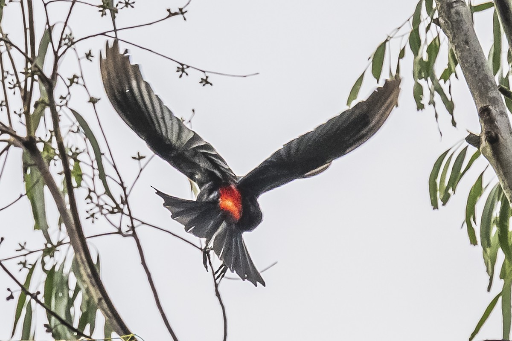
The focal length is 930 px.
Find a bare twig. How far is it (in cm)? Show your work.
Location: (184, 64)
Edge pixels: (104, 35), (258, 73)
Size in the image = sqrt((258 - 104)^2 + (73 - 35)^2) = 159 px
Physical size ≈ 14.8 cm
Depth = focal length * physical size / size in the image = 930 * 14.8 / 159 = 86.6 cm
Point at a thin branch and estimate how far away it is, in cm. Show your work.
Location: (78, 240)
Edge pixels: (49, 93), (119, 334)
Size in the image = sqrt((119 - 49)^2 + (334 - 93)^2) = 251 px
Physical size ≈ 22.5 cm
Depth = focal length * physical size / size in the image = 930 * 22.5 / 251 = 83.4 cm
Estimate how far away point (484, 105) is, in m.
0.78
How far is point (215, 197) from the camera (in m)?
0.77
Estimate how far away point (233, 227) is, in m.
0.77
